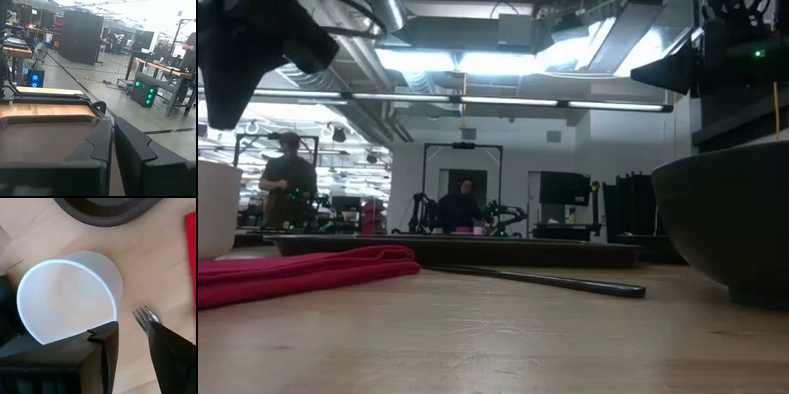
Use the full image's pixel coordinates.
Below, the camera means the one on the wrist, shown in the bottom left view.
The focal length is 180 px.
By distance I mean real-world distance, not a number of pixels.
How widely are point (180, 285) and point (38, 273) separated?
167mm

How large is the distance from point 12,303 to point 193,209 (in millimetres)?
249

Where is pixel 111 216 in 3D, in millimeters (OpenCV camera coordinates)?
(14, -84, 185)

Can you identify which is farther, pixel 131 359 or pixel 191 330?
pixel 131 359

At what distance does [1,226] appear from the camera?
233 mm

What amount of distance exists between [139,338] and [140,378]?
0.252 feet

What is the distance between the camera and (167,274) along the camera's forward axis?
215mm

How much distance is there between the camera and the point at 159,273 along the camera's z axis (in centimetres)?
21.7

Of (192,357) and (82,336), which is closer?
(192,357)

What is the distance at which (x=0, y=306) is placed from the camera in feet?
0.795

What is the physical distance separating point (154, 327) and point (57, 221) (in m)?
0.184

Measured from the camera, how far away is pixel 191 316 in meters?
0.228

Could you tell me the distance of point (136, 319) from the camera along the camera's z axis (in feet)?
0.796

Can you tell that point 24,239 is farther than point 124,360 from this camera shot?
No

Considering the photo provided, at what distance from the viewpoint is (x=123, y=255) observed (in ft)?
0.714

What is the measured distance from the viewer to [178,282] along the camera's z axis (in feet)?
0.707

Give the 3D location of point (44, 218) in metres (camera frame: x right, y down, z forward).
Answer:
(-0.064, -0.095, 0.220)
